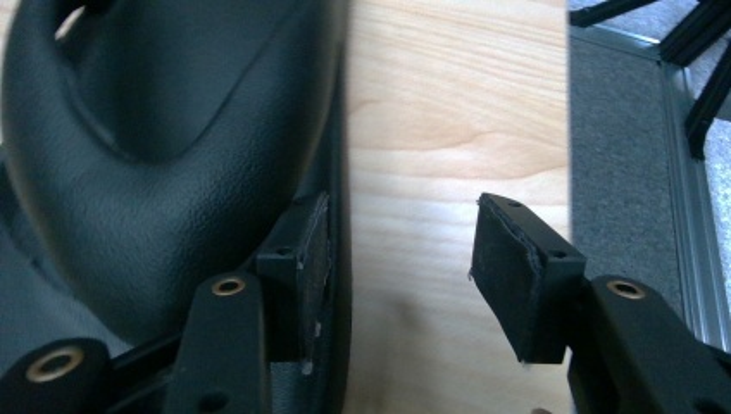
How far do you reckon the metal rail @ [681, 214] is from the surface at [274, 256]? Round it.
about 114 cm
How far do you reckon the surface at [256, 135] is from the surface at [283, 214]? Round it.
about 2 cm
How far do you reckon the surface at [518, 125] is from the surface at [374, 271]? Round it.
about 10 cm
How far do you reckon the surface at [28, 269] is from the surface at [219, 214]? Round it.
about 7 cm
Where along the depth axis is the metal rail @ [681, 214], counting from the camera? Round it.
about 90 cm
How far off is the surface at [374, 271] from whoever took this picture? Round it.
about 14 cm
